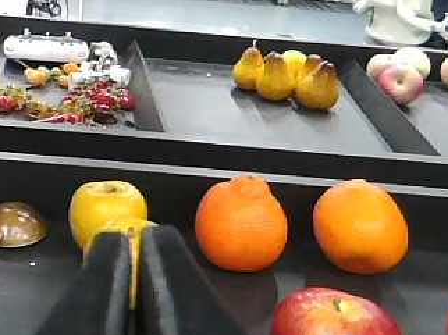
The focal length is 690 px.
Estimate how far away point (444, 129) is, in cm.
136.4
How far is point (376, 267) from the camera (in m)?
0.758
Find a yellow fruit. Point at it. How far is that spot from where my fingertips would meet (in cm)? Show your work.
Where the fingertips would meet: pixel (132, 279), depth ≈ 12.0 cm
Yellow fruit: pixel (100, 202), depth ≈ 74.5 cm
Ahead = object depth − fingertip depth = 74.5 − 12.0 = 62.5 cm
Right of the fingertips ≈ -3.3 cm
Down from the fingertips ≈ 7.3 cm
Straight-line distance = √(ahead² + right² + down²) = √(62.5² + (-3.3)² + 7.3²) = 63.0 cm
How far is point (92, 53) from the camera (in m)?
1.568
